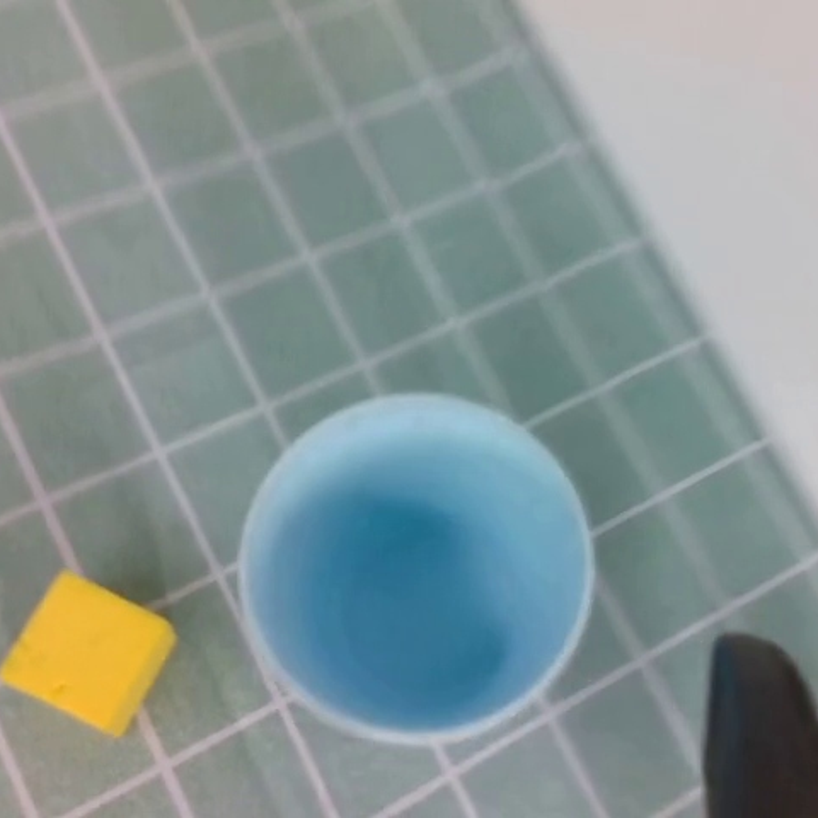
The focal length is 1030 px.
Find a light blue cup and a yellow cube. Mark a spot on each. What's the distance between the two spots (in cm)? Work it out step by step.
Light blue cup: at (416, 554), depth ~ 36.3 cm
Yellow cube: at (91, 651), depth ~ 31.7 cm
Offset in the image plane ~ 9.9 cm
Depth offset = 36.3 - 31.7 = 4.6 cm
Total distance = sqrt(offset in the image plane**2 + depth offset**2) = sqrt(9.9**2 + 4.6**2) = 10.9 cm
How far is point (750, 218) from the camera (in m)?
0.405
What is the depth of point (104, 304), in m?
0.389
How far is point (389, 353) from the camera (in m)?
0.406
